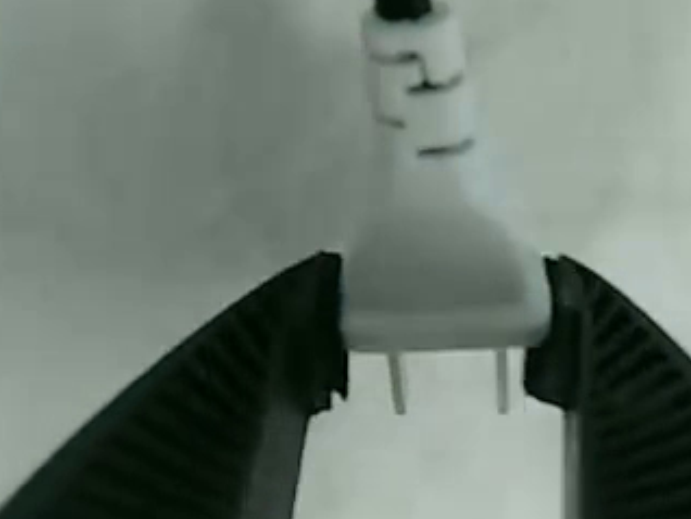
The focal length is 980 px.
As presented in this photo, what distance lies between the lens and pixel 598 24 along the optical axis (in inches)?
5.22

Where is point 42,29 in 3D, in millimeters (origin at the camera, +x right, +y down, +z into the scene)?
(-39, -30, 129)

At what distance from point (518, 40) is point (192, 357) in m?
0.06

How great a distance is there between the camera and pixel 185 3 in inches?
4.99

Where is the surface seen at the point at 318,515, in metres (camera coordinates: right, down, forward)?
(-0.004, 0.037, 0.147)

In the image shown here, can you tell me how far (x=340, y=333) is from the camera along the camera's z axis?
4.79 inches

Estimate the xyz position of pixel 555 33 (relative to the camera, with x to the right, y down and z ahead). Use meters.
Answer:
(0.029, -0.031, 0.132)

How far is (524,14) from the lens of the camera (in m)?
0.13

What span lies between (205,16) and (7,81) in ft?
0.09

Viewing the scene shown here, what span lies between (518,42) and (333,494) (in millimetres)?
70

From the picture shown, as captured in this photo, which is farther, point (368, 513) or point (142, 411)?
point (368, 513)

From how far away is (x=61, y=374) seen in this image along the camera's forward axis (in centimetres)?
14.0

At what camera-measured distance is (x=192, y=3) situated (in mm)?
127

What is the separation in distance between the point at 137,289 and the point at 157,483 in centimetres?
4.6

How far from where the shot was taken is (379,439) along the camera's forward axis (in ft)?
0.47

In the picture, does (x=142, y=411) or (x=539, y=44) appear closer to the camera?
(x=142, y=411)

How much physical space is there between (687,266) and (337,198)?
0.170ft

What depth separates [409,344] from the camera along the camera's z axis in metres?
0.12

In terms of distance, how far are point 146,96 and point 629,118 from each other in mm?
67

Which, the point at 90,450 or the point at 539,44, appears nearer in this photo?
the point at 90,450

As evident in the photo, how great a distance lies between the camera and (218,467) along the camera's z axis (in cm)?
9.8
